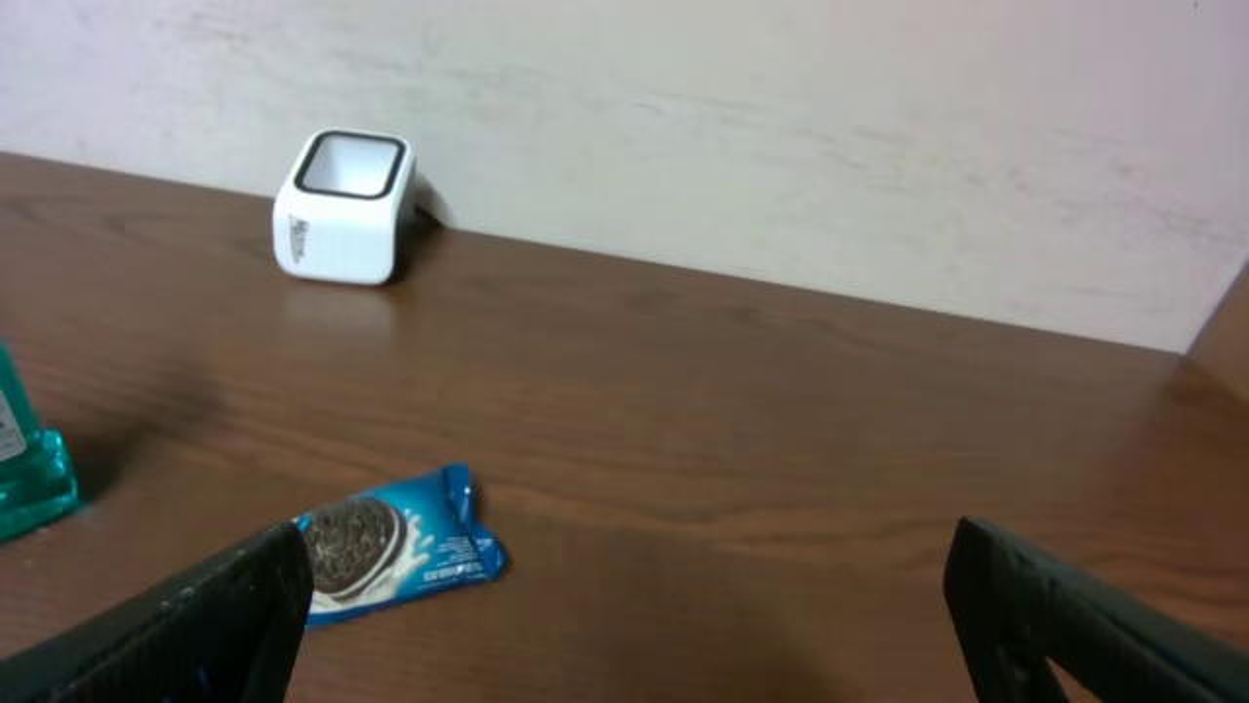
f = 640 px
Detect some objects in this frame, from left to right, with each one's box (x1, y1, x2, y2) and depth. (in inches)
- white plastic container: [273, 129, 414, 285]; 18.1 in
- blue snack packet: [295, 465, 505, 629]; 10.1 in

